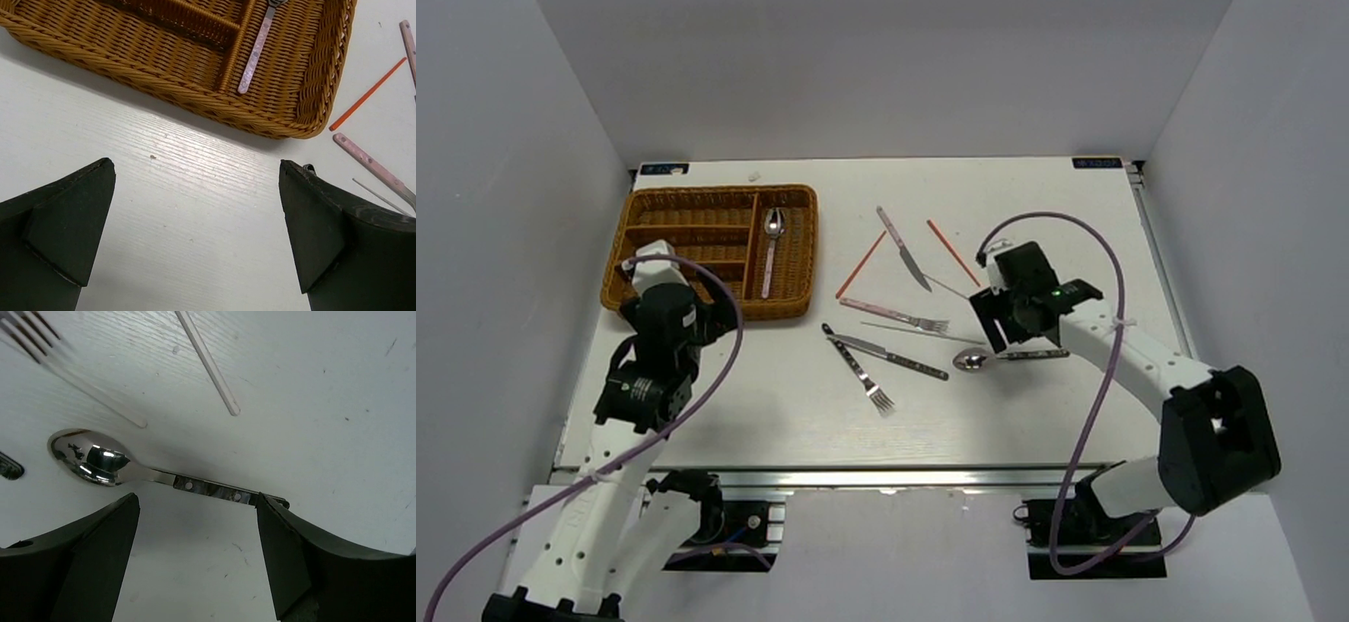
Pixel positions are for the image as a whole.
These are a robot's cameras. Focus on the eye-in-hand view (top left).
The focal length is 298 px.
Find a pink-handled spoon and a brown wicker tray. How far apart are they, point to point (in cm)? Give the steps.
Pink-handled spoon: pixel (263, 31), depth ≈ 39.5 cm
Brown wicker tray: pixel (159, 88), depth ≈ 31.1 cm
Difference in the image plane ≈ 15.3 cm
Depth difference = 39.5 - 31.1 = 8.4 cm
Total distance = √(difference in the image plane² + depth difference²) = √(15.3² + 8.4²) = 17.5 cm
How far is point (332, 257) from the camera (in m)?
0.08
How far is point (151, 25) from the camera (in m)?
0.37
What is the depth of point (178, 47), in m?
0.38
